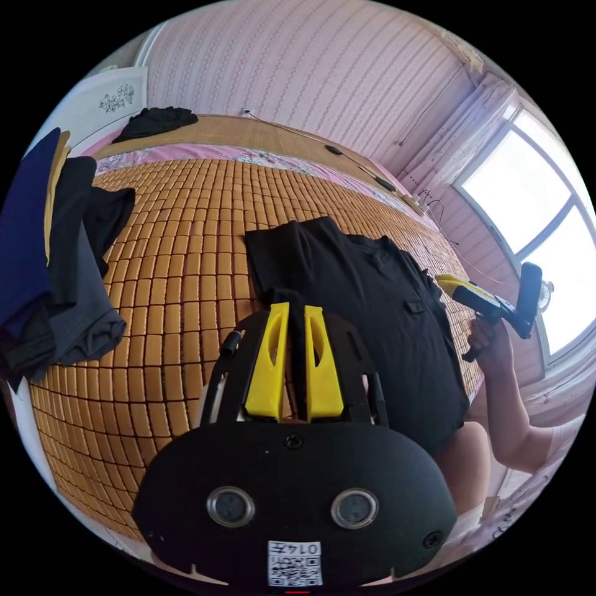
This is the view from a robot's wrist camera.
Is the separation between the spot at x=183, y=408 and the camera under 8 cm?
Nope.

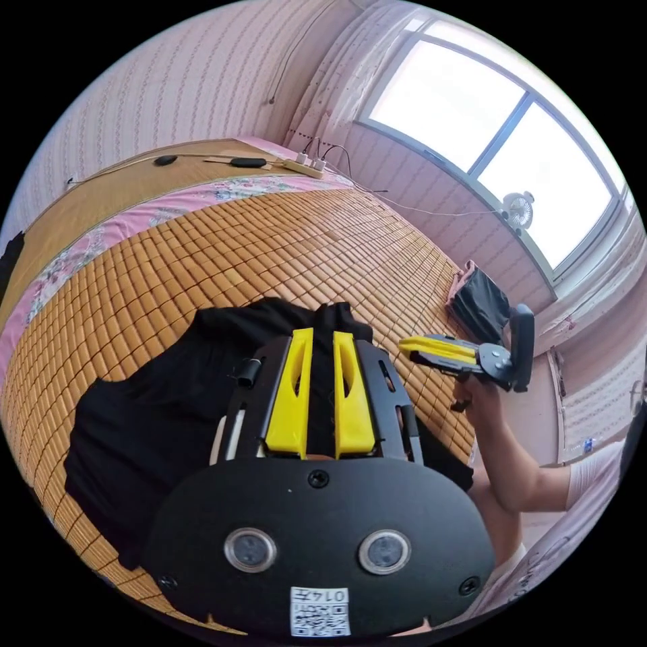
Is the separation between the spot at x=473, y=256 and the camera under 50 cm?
Nope.

